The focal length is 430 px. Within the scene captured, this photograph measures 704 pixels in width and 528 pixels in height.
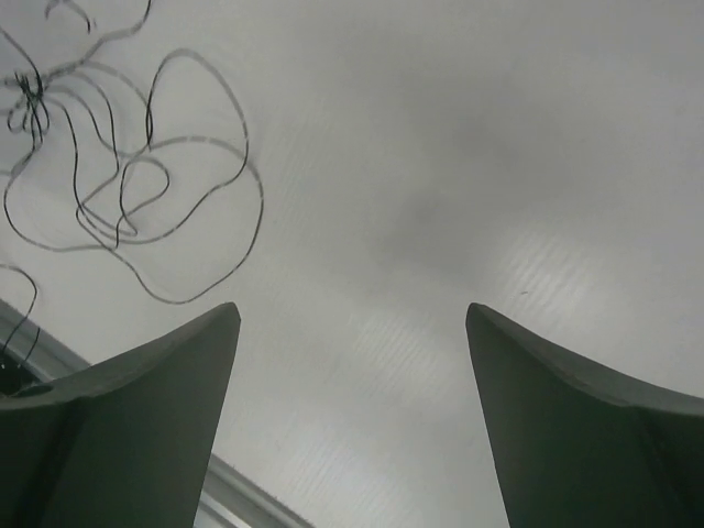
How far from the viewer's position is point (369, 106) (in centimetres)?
30.4

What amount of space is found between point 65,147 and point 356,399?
1.074ft

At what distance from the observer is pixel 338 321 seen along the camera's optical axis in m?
0.33

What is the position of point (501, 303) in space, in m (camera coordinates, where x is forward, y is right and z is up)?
(0.303, 0.104, -0.027)

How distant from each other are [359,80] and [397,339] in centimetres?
19.1

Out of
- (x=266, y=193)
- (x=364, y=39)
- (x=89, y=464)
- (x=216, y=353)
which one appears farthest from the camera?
(x=266, y=193)

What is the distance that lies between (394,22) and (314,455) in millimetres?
338

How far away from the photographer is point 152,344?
0.334 feet

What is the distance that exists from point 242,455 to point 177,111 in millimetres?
293

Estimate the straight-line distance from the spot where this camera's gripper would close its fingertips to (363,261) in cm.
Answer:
17.2

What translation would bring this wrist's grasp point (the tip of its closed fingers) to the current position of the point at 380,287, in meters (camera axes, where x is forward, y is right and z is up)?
(0.171, 0.020, 0.001)

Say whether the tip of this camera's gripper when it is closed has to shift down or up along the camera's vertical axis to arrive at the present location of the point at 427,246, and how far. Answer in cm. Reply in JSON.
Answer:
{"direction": "up", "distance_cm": 3.1}

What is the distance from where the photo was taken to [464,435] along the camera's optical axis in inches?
12.69

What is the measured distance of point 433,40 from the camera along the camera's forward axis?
0.948 ft

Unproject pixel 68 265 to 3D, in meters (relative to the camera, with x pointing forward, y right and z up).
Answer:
(0.380, -0.259, -0.001)

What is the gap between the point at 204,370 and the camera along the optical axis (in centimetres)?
11.5

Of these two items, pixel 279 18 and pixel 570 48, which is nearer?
pixel 570 48

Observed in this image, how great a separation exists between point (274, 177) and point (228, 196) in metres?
0.04

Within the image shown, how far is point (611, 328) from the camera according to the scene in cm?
29.0

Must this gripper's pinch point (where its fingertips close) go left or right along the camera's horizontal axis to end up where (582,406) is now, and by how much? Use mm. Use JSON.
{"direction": "right", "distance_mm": 42}

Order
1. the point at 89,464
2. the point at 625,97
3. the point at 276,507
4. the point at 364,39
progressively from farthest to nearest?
the point at 276,507 → the point at 364,39 → the point at 625,97 → the point at 89,464

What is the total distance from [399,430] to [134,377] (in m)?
0.28

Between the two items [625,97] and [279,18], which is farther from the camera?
[279,18]

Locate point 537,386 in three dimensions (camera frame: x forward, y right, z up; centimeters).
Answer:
(9.4, 4.0, -2.7)

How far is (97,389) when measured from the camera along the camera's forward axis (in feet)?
0.24

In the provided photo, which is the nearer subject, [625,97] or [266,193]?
[625,97]

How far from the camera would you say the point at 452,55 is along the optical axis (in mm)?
288
